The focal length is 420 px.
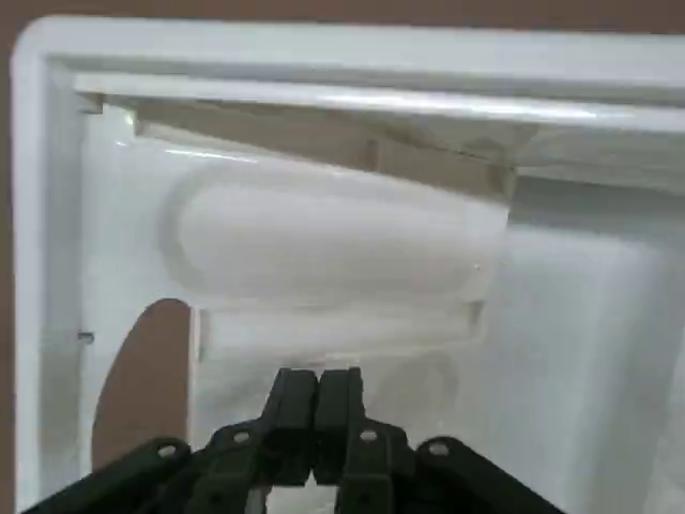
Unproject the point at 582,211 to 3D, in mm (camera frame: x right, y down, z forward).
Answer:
(152, -32, 264)

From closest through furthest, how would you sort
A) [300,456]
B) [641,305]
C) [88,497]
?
[88,497]
[300,456]
[641,305]

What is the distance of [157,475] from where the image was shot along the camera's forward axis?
0.090 meters

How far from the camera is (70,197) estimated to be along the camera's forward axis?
0.132 m

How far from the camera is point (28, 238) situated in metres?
0.125

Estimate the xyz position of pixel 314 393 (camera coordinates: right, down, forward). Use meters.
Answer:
(-0.010, 0.040, 0.124)

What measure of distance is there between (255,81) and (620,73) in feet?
0.285

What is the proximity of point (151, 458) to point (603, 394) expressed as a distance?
28.5 centimetres

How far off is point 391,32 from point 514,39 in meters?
0.028

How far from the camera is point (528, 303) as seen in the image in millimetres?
277

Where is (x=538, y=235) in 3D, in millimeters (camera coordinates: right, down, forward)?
(127, -17, 271)

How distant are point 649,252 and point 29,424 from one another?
32.5cm

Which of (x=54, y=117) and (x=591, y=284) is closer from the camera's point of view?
(x=54, y=117)

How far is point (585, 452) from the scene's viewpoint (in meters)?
0.280

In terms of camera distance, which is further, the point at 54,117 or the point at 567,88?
the point at 54,117

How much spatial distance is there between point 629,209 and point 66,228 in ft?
0.977

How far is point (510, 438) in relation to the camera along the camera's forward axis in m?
0.289

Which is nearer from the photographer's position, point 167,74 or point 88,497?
point 88,497

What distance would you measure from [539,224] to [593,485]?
18.3 cm

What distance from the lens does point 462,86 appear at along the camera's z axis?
101mm

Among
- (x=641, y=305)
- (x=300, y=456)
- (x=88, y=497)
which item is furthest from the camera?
(x=641, y=305)

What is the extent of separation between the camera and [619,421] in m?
0.273

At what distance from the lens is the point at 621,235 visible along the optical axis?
0.856 feet
